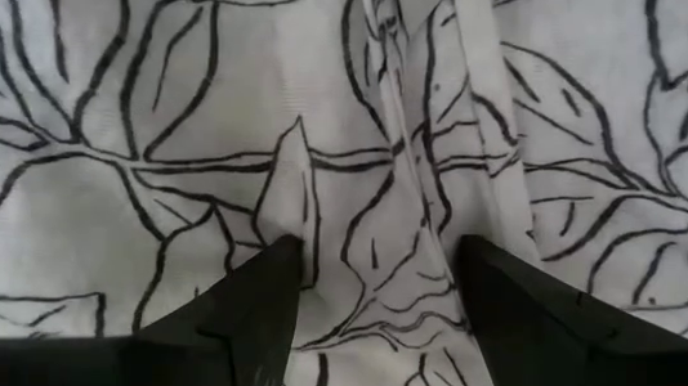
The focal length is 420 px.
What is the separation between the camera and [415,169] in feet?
0.331

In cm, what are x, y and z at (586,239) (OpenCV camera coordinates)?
(6.2, 1.2, 10.7)

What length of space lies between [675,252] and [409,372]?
7.5 centimetres

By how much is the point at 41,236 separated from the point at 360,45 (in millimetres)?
86

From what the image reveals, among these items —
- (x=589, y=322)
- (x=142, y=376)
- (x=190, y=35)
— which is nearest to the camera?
(x=142, y=376)

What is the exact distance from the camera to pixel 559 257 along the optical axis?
4.22 inches

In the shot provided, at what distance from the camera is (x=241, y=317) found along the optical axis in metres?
0.065

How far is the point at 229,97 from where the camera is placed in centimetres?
9.5

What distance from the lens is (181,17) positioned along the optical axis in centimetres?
9.0

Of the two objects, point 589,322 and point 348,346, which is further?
point 348,346

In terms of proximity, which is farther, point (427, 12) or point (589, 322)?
point (427, 12)

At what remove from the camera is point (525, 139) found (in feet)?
0.337

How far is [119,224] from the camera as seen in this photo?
10.0cm

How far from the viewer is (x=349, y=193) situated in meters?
0.101

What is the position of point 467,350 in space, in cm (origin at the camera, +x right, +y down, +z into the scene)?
(3.2, 4.1, 10.9)

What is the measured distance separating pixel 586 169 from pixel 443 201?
37 mm

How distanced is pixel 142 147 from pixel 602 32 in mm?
111

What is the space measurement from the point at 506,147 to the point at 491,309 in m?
0.038

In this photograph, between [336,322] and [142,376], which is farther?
[336,322]

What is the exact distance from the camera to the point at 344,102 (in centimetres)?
9.7

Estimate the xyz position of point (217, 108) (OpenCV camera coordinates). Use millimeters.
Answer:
(-29, -20, 96)

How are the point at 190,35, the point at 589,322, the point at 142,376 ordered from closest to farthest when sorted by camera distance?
the point at 142,376
the point at 589,322
the point at 190,35

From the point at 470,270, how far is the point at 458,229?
12 millimetres
